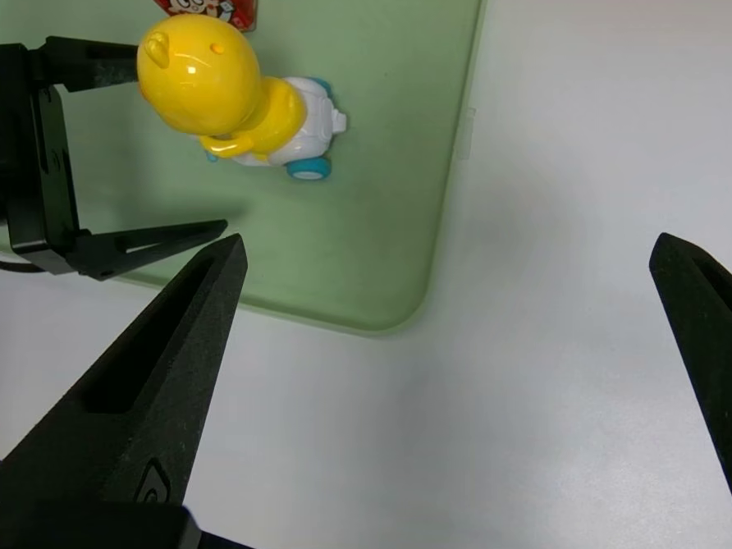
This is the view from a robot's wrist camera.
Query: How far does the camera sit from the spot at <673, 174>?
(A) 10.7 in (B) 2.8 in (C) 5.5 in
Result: (A)
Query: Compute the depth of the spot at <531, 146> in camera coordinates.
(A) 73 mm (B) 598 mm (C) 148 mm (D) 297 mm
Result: (D)
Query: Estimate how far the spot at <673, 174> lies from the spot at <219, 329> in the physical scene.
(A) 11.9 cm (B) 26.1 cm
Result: (B)
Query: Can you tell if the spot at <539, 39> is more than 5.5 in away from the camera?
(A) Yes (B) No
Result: (A)
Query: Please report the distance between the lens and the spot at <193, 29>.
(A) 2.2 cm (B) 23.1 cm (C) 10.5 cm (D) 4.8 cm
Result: (B)
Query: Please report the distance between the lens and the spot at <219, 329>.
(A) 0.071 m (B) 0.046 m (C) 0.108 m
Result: (C)
